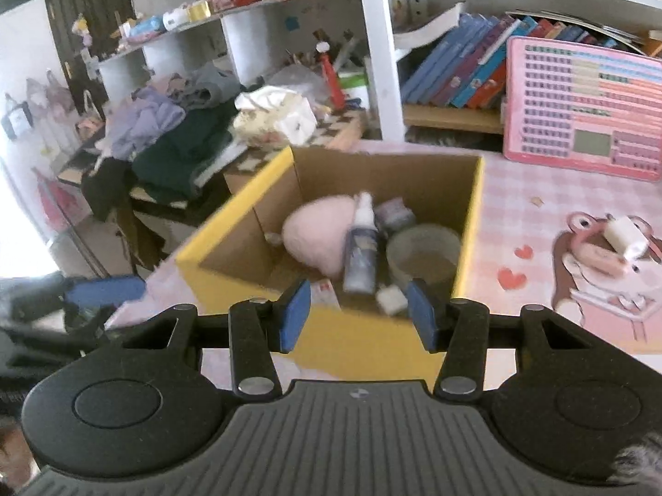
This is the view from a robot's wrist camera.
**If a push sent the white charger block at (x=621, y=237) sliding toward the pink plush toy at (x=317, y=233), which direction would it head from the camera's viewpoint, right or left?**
Left.

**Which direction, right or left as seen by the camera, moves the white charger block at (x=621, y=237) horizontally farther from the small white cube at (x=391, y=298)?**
Right.

